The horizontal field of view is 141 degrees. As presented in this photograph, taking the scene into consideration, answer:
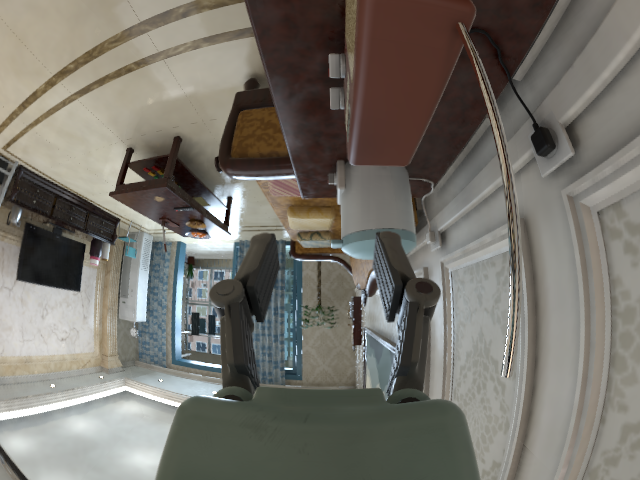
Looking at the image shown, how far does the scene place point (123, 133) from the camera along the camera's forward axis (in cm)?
148.8

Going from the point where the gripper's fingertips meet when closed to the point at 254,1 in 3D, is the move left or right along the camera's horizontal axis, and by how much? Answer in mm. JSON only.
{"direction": "left", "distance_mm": 90}

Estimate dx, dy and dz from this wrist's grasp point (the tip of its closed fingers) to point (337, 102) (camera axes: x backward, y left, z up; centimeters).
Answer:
(-24.7, -2.6, 23.6)

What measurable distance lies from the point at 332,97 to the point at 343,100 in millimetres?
22

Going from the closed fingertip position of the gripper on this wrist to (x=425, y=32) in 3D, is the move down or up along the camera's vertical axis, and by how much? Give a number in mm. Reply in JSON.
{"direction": "up", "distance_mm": 184}

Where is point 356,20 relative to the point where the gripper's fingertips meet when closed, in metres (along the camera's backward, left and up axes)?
(-0.030, -0.028, 0.200)

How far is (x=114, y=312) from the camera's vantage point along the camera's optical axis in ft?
11.396

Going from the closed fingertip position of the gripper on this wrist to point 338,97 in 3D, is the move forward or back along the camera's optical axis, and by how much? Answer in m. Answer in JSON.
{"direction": "forward", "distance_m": 0.241}

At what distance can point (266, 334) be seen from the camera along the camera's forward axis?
13.453ft

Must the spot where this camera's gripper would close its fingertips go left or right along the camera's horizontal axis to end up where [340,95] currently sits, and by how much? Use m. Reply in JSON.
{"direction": "right", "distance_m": 0.029}

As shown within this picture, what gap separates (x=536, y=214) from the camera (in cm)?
35.7

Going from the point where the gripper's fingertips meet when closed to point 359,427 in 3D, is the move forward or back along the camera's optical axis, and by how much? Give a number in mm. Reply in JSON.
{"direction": "back", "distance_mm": 92}

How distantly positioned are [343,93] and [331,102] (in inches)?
1.10

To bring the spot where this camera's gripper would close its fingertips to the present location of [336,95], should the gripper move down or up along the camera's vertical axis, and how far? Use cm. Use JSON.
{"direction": "up", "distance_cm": 24.5}

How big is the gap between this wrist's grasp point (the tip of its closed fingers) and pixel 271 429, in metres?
0.097

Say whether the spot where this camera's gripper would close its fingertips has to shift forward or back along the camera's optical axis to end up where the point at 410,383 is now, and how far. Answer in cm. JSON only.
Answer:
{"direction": "back", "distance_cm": 6.5}

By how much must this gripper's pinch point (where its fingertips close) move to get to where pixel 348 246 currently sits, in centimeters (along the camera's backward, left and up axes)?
(-47.0, -6.4, -0.3)

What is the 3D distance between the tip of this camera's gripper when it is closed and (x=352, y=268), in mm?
2625

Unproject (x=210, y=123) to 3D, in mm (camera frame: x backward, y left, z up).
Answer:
(-1562, 754, 802)

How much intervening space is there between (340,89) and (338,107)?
0.032 meters
